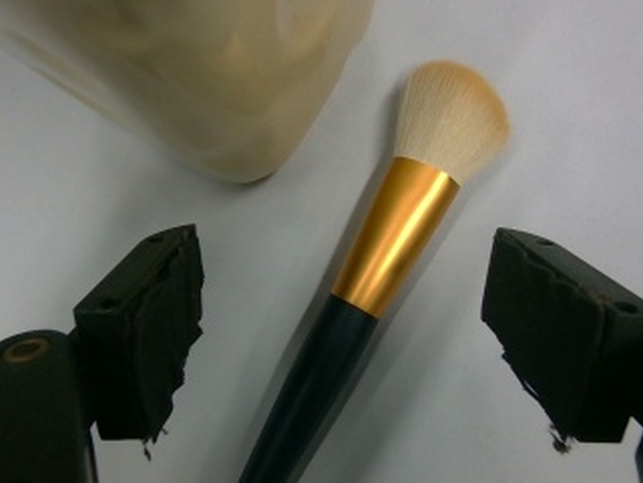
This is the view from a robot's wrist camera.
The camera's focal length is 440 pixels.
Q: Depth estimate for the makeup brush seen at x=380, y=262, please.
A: 0.125 metres
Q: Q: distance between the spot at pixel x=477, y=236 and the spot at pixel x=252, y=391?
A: 0.087 metres
